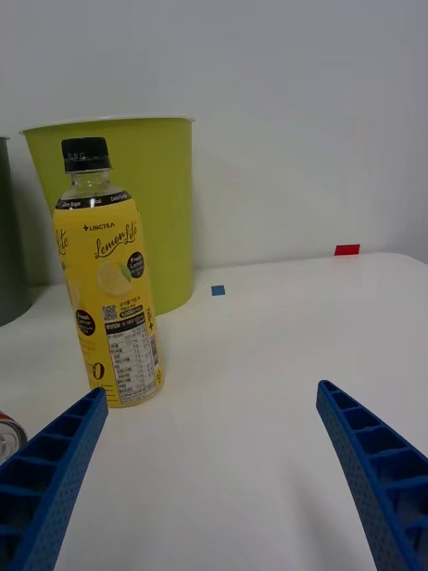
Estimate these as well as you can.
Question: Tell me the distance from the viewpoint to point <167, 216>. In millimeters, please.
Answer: I'd say 434 mm.

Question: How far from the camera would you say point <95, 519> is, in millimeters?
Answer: Close to 208 mm.

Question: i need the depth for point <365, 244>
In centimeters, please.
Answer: 64.5 cm from the camera.

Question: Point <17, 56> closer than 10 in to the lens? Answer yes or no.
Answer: No

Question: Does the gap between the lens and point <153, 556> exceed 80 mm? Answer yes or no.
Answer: Yes

